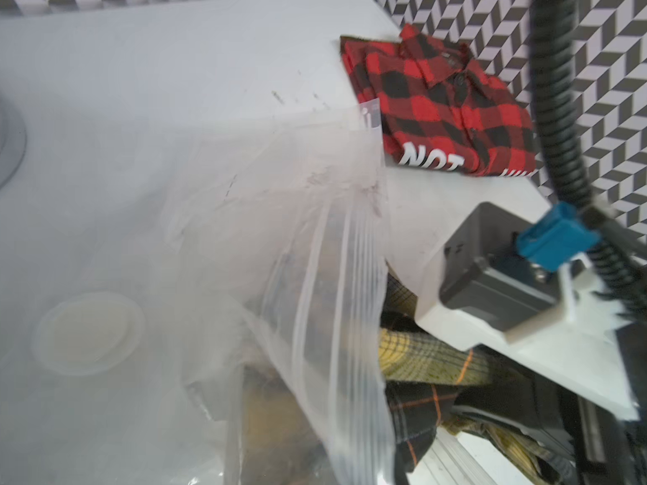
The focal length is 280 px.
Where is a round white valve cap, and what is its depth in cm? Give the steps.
Position in the image: (88, 334)
Edge pixels: (77, 296), (99, 372)
Apparent size = √((99 − 77)² + (372 − 296)²) = 79 px
Physical size ≈ 5.8 cm
Distance from the camera = focal length × physical size ÷ apparent size = 280 × 5.8 ÷ 79 = 20.6 cm
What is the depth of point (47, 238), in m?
0.22
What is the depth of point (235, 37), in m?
0.36
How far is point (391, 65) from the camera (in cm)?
38.8
